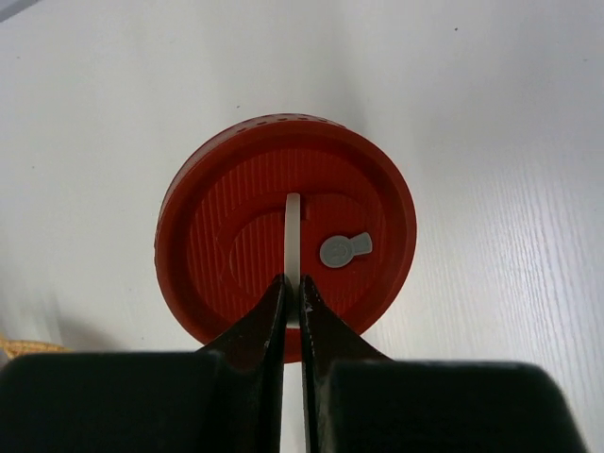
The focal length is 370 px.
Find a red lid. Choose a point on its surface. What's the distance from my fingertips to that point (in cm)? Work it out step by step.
Where the fingertips would meet: at (292, 279), depth ≈ 14.9 cm
Red lid: at (208, 226), depth ≈ 15.4 cm
Forward = object depth - fingertip depth = 15.4 - 14.9 = 0.5 cm
Right of the fingertips ≈ -3.5 cm
Down from the fingertips ≈ -2.1 cm
Straight-line distance = sqrt(forward^2 + right^2 + down^2) = sqrt(0.5^2 + (-3.5)^2 + (-2.1)^2) = 4.1 cm
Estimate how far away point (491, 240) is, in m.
0.271
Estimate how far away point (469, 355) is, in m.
0.288
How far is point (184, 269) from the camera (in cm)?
15.9
